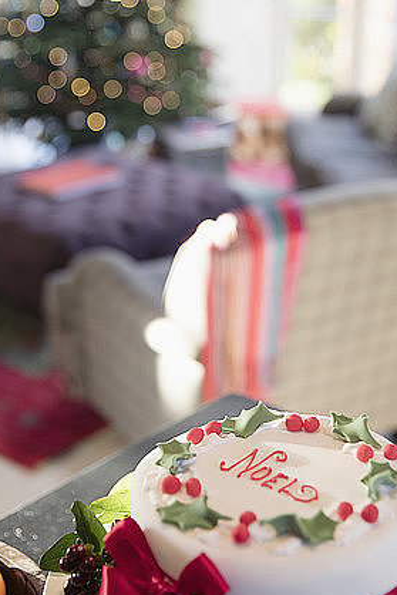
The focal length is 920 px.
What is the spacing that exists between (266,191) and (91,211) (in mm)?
1766

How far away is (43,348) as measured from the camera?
10.2ft

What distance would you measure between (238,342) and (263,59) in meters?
4.33

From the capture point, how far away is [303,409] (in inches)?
84.1

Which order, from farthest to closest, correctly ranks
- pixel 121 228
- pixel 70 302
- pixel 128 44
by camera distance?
pixel 128 44
pixel 121 228
pixel 70 302

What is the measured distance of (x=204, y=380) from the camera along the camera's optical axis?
2.02 meters

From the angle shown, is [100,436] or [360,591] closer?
[360,591]

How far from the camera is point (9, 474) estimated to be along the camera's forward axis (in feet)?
7.76

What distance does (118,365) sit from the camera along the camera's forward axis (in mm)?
2342

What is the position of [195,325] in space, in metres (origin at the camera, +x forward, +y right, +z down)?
(1.98, -0.01, 0.06)

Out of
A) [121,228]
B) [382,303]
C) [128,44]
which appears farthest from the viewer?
[128,44]

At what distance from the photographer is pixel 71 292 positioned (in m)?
2.47

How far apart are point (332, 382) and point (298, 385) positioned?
11 centimetres

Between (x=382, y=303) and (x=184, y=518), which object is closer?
(x=184, y=518)

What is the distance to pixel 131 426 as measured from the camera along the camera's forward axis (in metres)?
2.38

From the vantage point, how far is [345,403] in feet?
7.33

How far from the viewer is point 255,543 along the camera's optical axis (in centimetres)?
65

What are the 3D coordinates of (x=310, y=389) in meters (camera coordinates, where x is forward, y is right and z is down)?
(2.13, 0.26, 0.21)

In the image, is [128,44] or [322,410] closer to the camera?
[322,410]

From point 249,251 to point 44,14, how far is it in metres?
3.04

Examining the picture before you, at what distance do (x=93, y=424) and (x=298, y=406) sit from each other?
728 millimetres

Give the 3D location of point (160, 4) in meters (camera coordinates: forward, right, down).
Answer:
(4.56, -0.19, -1.45)

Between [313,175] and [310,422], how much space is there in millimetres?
3245
